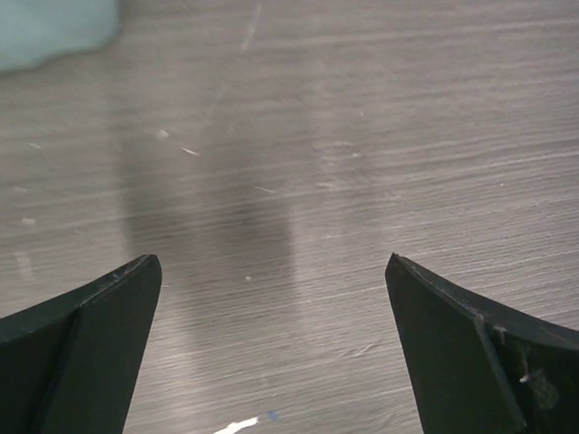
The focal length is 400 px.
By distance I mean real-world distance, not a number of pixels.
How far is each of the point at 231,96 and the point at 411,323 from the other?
0.533 ft

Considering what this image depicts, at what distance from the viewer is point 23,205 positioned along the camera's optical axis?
20.7 cm

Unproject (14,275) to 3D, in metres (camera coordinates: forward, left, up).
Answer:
(0.207, 0.149, -0.032)

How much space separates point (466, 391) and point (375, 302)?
0.519 ft

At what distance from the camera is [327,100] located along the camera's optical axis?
0.24 metres

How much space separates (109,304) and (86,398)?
0.93 inches

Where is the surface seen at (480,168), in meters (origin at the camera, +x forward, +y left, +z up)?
(0.259, -0.124, 0.031)

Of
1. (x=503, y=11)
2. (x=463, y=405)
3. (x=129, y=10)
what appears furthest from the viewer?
(x=503, y=11)

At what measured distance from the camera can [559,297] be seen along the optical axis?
0.27 m

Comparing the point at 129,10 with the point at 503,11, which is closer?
the point at 129,10

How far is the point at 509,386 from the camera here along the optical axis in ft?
0.24

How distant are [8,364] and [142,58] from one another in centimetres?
19.3

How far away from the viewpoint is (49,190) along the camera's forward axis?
8.25 inches

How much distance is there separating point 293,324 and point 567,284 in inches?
7.59

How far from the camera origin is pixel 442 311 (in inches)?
4.02

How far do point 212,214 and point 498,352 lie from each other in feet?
0.57

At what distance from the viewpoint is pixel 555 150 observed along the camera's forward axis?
0.885 feet

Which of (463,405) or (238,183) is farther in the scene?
(238,183)

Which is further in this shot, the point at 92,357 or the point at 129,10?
the point at 129,10

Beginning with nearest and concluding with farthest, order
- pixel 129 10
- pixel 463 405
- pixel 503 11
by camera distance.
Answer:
pixel 463 405 < pixel 129 10 < pixel 503 11

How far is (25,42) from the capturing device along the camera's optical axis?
0.21 meters

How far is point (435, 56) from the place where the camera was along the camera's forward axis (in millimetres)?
251

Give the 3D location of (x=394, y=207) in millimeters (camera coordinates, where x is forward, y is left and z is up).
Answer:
(248, -66, 6)
